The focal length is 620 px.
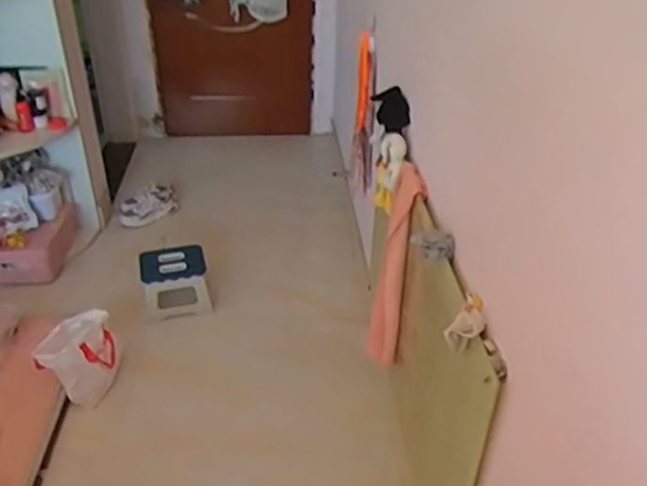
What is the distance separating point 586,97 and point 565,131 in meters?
0.092

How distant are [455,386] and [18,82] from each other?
2173 millimetres

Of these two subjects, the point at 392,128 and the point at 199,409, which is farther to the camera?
the point at 199,409

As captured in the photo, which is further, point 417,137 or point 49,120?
point 49,120

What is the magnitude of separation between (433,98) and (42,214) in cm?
181.4

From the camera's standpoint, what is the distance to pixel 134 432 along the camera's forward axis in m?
1.898

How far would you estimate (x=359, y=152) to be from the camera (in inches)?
98.67

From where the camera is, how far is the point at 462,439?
157.1 cm

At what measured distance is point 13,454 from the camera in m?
1.790

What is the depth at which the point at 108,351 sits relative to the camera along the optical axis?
82.51 inches

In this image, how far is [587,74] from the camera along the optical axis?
59.40 inches

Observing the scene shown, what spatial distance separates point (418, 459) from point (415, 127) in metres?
0.904

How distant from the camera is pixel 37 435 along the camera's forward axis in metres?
1.839

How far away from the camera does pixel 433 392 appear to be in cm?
166.0

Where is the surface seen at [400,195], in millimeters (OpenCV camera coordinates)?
(193, -119, 1544)

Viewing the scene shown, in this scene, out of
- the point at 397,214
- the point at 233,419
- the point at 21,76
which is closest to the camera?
the point at 397,214

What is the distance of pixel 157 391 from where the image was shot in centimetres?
202.7

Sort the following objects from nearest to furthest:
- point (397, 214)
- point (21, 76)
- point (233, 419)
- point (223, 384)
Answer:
1. point (397, 214)
2. point (233, 419)
3. point (223, 384)
4. point (21, 76)

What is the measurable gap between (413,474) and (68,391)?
1.119 metres

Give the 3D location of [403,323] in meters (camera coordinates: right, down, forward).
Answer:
(0.220, 0.222, 1.696)

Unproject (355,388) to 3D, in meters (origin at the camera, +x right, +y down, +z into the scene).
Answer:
(0.099, 0.446, 1.904)

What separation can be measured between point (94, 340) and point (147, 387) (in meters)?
0.239

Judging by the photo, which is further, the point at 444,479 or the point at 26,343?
the point at 26,343
